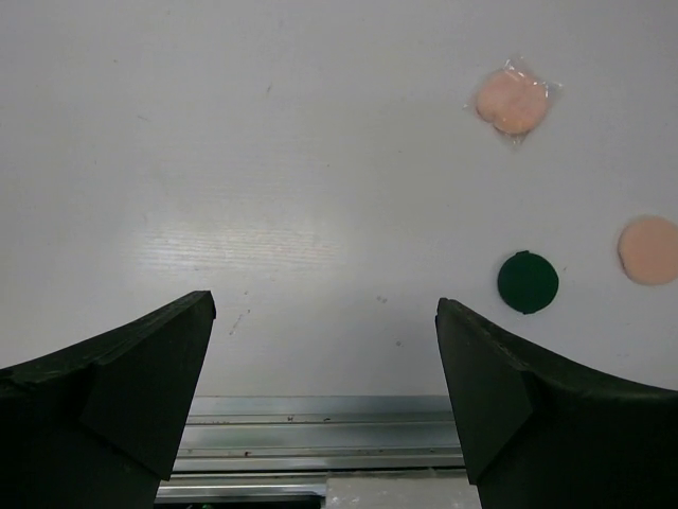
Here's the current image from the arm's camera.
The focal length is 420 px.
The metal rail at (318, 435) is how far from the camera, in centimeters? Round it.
36 centimeters.
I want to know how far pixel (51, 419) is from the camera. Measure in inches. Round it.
3 inches.
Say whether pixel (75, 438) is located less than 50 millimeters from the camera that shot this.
No.
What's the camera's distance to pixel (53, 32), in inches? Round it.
15 inches.
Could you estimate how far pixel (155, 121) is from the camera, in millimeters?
368 millimeters.
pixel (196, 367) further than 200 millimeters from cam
No.
